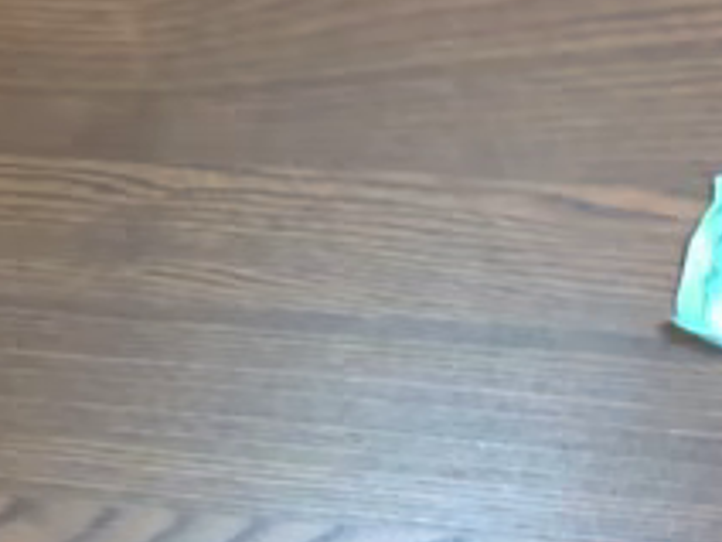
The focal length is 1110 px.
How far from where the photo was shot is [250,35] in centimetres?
55.6

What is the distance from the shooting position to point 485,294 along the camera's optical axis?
0.518m

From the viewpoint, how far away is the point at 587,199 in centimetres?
54.2

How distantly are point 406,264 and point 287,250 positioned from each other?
2.12 inches

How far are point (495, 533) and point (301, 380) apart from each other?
0.099 m

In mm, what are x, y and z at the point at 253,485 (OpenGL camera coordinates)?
(-46, -89, -471)

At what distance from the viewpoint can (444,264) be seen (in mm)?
520

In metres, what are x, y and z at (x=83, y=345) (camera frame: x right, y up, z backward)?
(-0.123, -0.034, -0.483)

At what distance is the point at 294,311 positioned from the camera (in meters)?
0.502

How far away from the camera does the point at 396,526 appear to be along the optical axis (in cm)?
47.4

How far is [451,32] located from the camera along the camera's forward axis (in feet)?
1.870

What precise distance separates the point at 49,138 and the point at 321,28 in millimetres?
149

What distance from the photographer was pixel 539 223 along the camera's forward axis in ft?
1.755

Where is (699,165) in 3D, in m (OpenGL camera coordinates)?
(0.154, 0.051, -0.557)

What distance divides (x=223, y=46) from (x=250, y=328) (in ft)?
0.495

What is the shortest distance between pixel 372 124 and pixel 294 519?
0.192m

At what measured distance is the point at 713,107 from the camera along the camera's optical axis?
56.9 centimetres

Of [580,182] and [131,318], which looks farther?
[580,182]

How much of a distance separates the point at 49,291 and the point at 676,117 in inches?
12.18

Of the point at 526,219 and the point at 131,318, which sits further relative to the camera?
the point at 526,219
